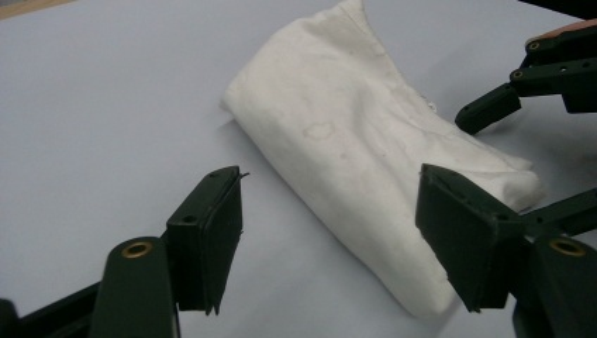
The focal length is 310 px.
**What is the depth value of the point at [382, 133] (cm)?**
I'd say 19.0 cm.

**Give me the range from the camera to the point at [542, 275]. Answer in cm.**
I'd estimate 5.7 cm.

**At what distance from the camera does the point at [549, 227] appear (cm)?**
It's about 14.8 cm away.

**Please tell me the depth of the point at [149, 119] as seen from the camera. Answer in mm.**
Close to 225 mm.

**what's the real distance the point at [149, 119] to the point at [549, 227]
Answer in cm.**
Somewhere around 25.4 cm.

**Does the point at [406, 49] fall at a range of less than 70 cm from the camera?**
Yes

